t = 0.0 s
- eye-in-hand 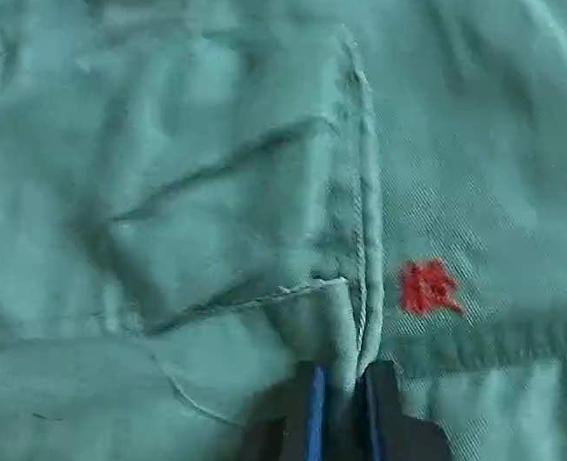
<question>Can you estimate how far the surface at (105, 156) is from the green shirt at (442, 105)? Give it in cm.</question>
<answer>10.0</answer>
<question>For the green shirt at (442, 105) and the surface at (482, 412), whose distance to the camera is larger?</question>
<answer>green shirt at (442, 105)</answer>
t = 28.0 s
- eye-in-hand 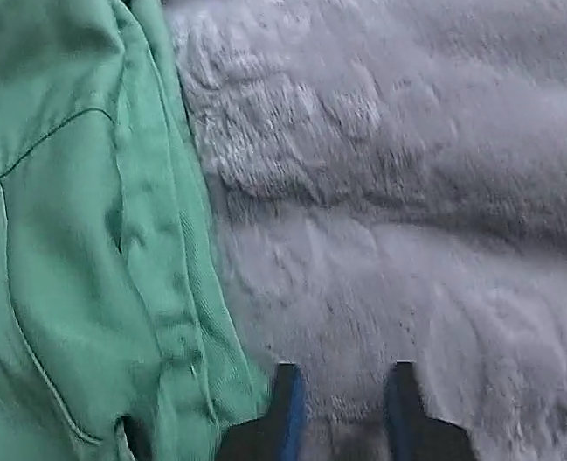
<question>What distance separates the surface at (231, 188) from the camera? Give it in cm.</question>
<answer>16.6</answer>
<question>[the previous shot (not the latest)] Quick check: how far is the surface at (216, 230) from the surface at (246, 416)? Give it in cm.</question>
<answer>4.7</answer>
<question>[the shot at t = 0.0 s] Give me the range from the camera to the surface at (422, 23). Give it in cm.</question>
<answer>13.7</answer>
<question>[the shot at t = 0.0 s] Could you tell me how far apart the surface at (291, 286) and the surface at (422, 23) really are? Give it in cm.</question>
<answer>7.9</answer>
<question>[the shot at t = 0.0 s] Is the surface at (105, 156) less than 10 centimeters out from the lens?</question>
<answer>No</answer>
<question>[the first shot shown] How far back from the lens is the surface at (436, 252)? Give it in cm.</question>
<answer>11.7</answer>
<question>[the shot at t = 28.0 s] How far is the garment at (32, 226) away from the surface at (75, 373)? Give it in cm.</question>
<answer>5.2</answer>
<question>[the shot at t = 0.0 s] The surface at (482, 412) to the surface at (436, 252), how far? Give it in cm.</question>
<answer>3.7</answer>
